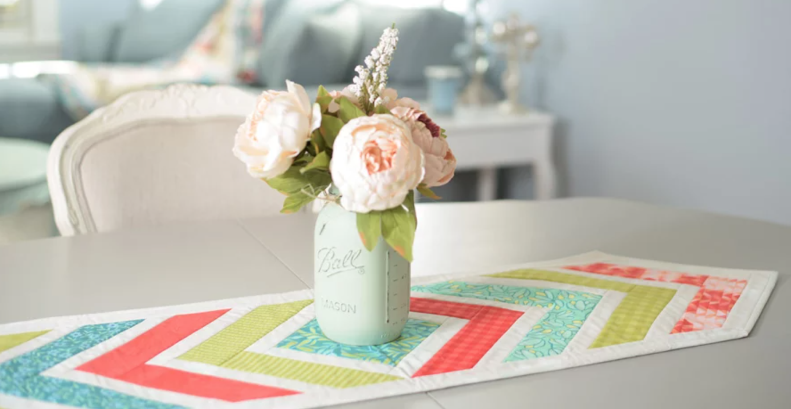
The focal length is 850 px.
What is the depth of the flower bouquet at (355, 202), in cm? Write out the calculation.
Opposite edges: (269, 89), (393, 340)
Real span ≈ 27.0 cm
Span in pixels = √((393 − 269)² + (340 − 89)²) = 280 px
Distance from the camera = focal length × real span / span in pixels = 850 × 27.0 / 280 = 82.0 cm
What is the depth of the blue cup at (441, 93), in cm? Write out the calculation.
Opposite edges: (443, 65), (443, 115)
Real span ≈ 16.7 cm
Span in pixels = 115 − 65 = 50 px
Distance from the camera = focal length × real span / span in pixels = 850 × 16.7 / 50 = 283.9 cm
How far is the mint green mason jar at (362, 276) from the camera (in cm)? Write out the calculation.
Opposite edges: (354, 212), (354, 345)
Real span ≈ 13.4 cm
Span in pixels = 345 − 212 = 133 px
Distance from the camera = focal length × real span / span in pixels = 850 × 13.4 / 133 = 85.6 cm
